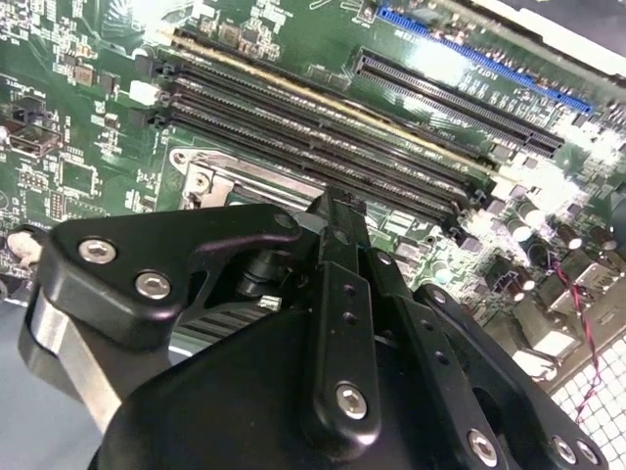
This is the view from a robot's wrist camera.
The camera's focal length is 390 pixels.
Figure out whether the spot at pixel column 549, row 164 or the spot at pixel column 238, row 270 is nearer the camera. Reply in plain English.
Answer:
The spot at pixel column 238, row 270 is closest.
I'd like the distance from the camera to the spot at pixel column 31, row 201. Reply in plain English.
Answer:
It's roughly 19.3 centimetres from the lens.
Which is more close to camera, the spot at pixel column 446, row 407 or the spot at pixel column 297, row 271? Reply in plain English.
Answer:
The spot at pixel column 446, row 407 is closer to the camera.
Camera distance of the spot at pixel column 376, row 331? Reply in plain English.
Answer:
Its depth is about 10.2 centimetres.
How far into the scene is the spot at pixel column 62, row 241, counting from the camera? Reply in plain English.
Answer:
6.7 centimetres.
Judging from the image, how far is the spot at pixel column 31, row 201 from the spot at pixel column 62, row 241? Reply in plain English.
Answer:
16.0 centimetres
